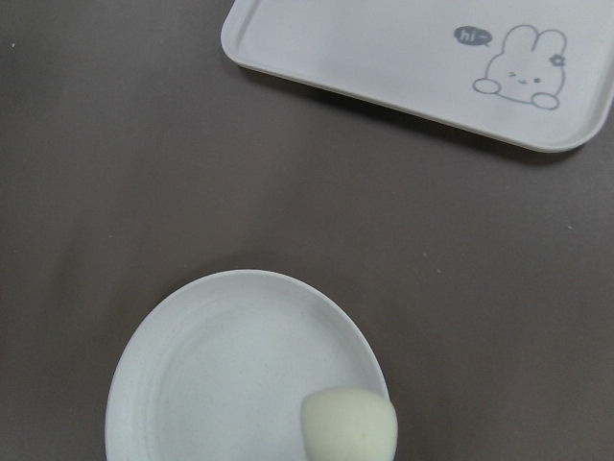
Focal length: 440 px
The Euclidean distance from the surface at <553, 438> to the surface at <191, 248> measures 28 centimetres.
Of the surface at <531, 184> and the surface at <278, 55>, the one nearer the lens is the surface at <531, 184>.
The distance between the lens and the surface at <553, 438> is 27 centimetres.
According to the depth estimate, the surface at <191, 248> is 36 centimetres from the camera.
